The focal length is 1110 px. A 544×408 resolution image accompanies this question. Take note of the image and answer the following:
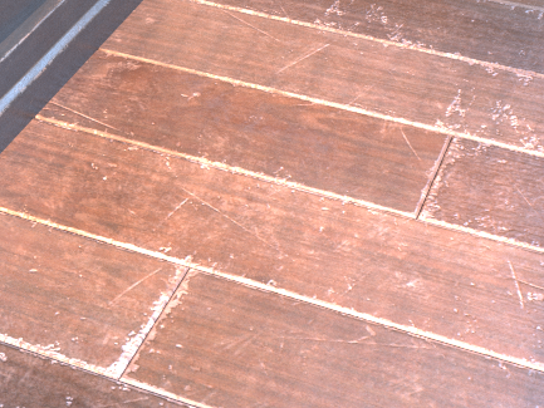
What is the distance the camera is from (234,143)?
2.65 metres

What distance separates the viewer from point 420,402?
6.84 feet

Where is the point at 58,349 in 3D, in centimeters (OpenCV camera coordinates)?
(-41, 28, 217)

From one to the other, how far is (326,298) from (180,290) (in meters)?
0.30

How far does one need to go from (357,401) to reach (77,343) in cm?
55

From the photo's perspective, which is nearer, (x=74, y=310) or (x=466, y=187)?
(x=74, y=310)

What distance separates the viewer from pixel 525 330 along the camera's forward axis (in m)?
2.22

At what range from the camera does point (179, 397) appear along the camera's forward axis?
2.09 m

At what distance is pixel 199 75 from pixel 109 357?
94 centimetres

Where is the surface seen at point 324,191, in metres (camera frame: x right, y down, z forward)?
(0.12, -0.03, 2.52)

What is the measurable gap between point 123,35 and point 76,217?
730 millimetres

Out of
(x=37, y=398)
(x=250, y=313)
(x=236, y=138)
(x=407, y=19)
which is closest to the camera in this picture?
(x=37, y=398)

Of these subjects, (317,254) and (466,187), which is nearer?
(317,254)

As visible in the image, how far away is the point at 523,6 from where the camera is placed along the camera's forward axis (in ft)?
10.2

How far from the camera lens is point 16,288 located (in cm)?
229

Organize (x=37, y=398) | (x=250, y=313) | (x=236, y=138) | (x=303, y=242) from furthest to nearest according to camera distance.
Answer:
(x=236, y=138) > (x=303, y=242) > (x=250, y=313) > (x=37, y=398)

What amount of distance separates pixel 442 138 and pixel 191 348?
87 centimetres

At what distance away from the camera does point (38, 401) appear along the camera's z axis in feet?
6.83

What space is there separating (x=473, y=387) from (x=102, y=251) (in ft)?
2.68

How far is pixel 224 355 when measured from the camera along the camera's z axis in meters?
2.16

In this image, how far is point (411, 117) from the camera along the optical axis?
2728 mm

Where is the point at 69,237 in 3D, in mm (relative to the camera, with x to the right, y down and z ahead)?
(-436, 72, 2403)

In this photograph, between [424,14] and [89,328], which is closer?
[89,328]
